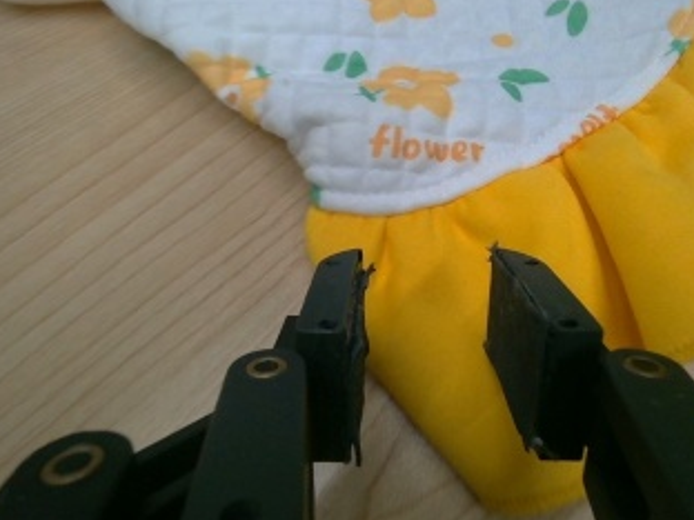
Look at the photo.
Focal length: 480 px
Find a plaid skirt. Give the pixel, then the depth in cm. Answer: no plaid skirt in this image
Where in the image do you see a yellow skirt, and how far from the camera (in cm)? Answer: <595, 205>, 11.6 cm
